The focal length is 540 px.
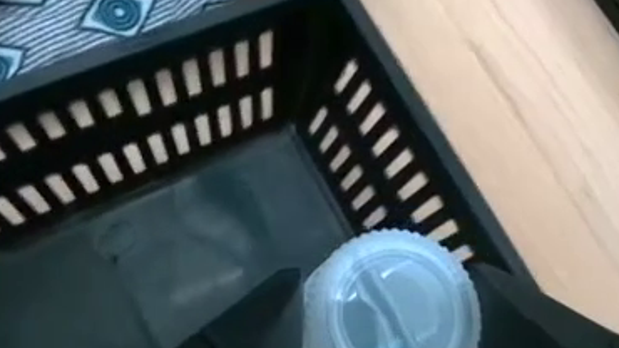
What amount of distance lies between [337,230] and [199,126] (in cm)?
5.1

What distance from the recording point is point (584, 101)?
0.201 m

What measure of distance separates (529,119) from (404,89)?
89 mm

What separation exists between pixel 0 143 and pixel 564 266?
0.167 meters

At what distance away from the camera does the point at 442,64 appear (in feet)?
0.646

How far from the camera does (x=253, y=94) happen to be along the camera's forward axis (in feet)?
0.506

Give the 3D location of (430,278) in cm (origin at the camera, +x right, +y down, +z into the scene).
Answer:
(2.2, 1.9, 9.6)

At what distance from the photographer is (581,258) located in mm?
178

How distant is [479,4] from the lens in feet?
0.686

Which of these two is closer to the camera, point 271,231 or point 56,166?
point 56,166

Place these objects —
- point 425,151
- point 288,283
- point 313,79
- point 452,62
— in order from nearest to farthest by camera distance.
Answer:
point 288,283
point 425,151
point 313,79
point 452,62

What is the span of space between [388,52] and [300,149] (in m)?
0.053

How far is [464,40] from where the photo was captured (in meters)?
0.202

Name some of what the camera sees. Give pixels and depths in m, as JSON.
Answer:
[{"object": "white bottle", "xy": [390, 317], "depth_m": 0.094}, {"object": "black slotted basket", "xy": [46, 209], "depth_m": 0.154}]

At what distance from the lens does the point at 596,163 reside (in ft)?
0.630

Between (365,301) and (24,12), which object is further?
(24,12)

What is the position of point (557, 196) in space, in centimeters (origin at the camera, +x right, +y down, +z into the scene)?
(8.7, 0.8, 18.5)

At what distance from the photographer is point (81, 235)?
6.16 inches
